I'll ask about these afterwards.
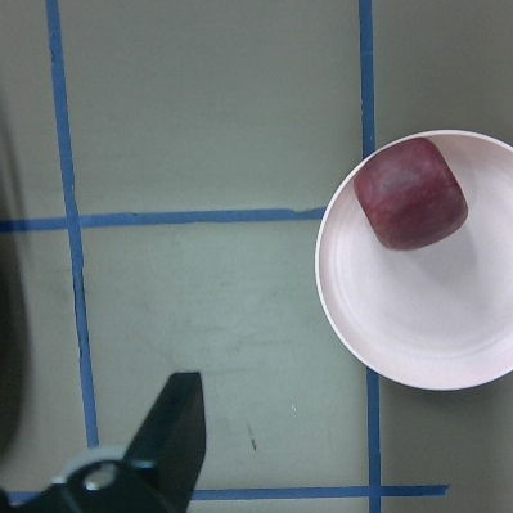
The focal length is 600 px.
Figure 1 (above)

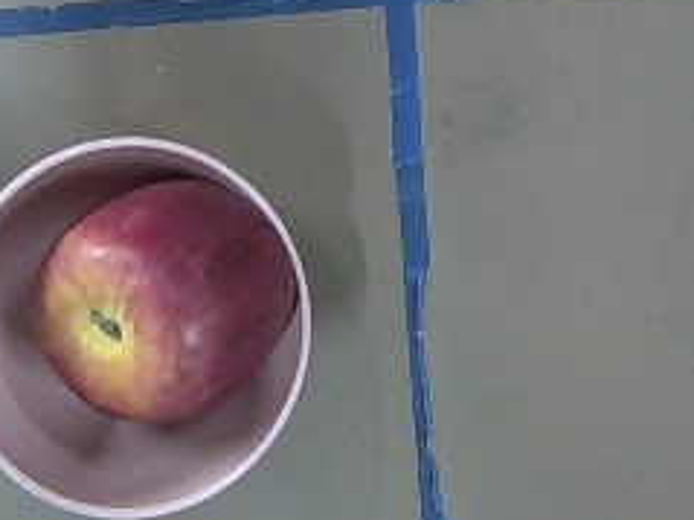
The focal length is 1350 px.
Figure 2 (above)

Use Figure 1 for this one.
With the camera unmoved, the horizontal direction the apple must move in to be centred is left.
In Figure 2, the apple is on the left.
